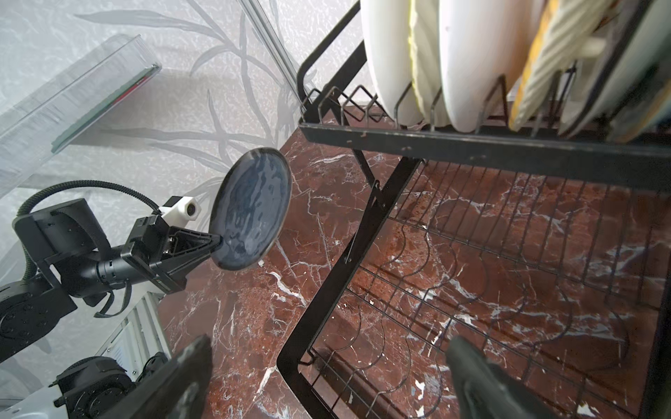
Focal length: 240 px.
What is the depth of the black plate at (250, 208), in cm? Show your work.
Actual size ≈ 17.8 cm
Edge pixels: (229, 269), (270, 148)
Size in the image = √((270 - 229)² + (269 - 148)²) = 128 px
Depth = focal length · actual size / size in the image = 240 · 17.8 / 128 = 33.4 cm
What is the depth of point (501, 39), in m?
0.094
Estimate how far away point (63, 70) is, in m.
0.455
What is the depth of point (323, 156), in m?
0.609
